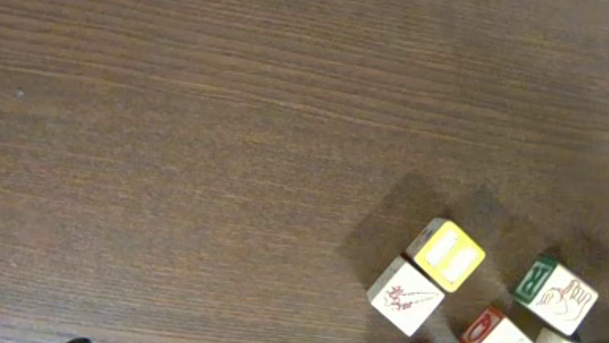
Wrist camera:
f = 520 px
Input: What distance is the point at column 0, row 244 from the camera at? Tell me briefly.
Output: About 31.7 centimetres from the camera.
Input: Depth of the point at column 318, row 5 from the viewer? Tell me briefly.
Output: Looks like 31.7 centimetres.
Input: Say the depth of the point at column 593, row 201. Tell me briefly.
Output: 30.6 centimetres.
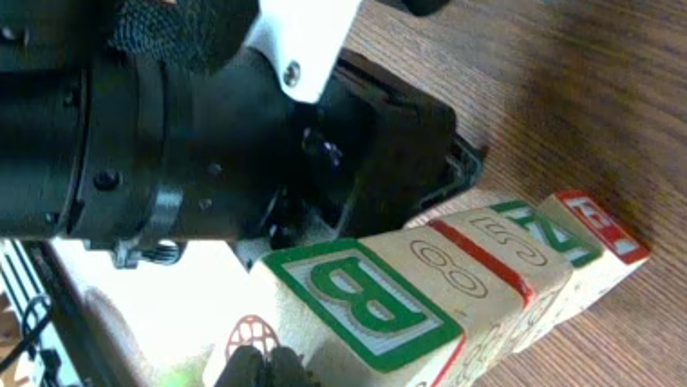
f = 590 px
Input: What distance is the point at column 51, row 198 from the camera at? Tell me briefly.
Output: About 12.1 centimetres from the camera.
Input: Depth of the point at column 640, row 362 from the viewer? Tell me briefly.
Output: Looks like 20.8 centimetres.
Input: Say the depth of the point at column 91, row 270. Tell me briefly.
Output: 44.0 centimetres.
